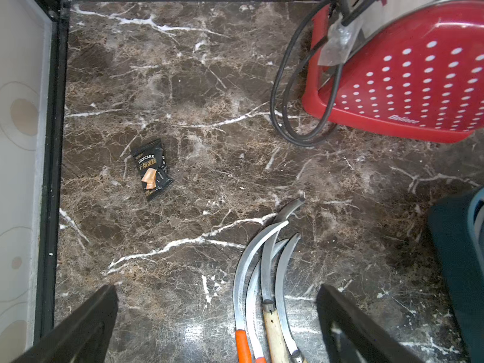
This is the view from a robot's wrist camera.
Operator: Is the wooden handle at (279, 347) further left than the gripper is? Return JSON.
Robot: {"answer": false}
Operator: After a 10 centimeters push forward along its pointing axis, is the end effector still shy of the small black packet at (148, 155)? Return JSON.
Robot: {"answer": true}
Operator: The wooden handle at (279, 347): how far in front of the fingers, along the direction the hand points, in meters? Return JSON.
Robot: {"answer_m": 0.093}
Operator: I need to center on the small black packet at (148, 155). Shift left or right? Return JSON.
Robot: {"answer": "left"}
